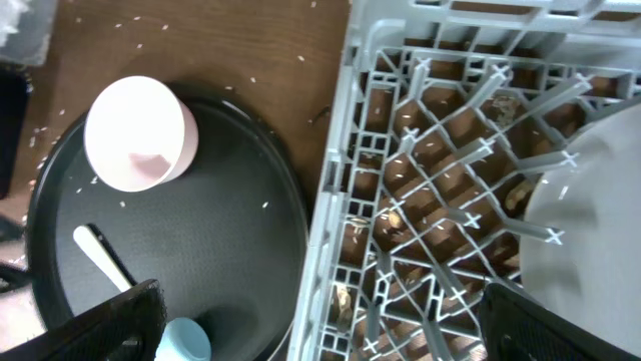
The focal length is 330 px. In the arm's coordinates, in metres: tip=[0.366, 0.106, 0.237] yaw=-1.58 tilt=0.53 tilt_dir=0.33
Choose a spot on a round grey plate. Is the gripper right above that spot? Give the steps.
Round grey plate: at (592, 231)
Spot straight below the gripper: (363, 230)
Gap right in the picture ≈ 0.172 m
Gap up in the picture ≈ 0.009 m
Picture right, in the arm's axes = (cos(yaw), sin(yaw)) = (cos(-1.58), sin(-1.58)) = (-0.009, -1.000)
Picture up, in the arm's axes = (-sin(yaw), cos(yaw)) = (1.000, -0.009)
Move = gap right × picture right + gap up × picture up = 0.172 × (-0.009, -1.000) + 0.009 × (1.000, -0.009) = (0.007, -0.172) m
Goal = tip + move = (0.366, 0.106) + (0.007, -0.172) = (0.373, -0.066) m
Length of the move = √(0.007² + (-0.172)²) = 0.172 m
Lined up (within 0.02 m)? 0.172 ≥ 0.02, so no
